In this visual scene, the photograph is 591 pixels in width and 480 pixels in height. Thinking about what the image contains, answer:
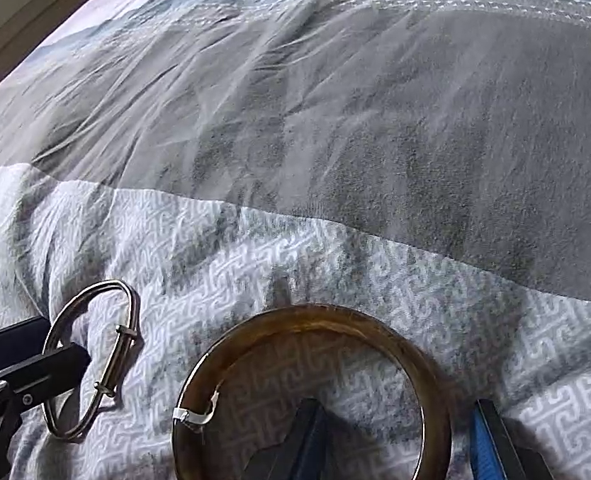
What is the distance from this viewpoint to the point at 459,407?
0.307 ft

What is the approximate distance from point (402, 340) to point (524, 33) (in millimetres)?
165

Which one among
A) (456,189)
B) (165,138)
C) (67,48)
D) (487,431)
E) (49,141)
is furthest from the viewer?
(67,48)

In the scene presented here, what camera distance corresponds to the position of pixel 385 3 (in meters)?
0.23

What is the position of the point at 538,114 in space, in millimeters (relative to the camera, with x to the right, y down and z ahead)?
(86, -49, 139)

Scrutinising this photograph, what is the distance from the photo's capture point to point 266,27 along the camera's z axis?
0.26m

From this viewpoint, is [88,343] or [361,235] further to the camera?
[88,343]

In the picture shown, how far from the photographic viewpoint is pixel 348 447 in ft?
0.32

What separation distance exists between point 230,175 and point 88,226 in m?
0.08

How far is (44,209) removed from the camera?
8.96 inches

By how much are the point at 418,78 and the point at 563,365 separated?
0.13 meters

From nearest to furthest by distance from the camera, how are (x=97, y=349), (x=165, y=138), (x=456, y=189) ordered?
(x=456, y=189), (x=97, y=349), (x=165, y=138)

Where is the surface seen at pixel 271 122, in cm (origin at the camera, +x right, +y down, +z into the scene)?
(-1.2, -5.0, 18.3)

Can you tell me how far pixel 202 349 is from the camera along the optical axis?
12.9 centimetres

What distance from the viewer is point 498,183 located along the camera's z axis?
0.13 meters

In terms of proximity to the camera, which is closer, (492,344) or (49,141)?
(492,344)

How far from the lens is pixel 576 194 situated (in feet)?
0.37

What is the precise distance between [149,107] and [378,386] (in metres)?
0.21

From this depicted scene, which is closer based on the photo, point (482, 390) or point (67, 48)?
point (482, 390)

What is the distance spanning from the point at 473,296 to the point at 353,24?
17.8 cm

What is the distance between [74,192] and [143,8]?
34.6 cm

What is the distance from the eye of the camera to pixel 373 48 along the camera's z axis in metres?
0.20

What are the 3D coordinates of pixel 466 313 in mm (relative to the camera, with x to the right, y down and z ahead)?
(44, 19, 105)
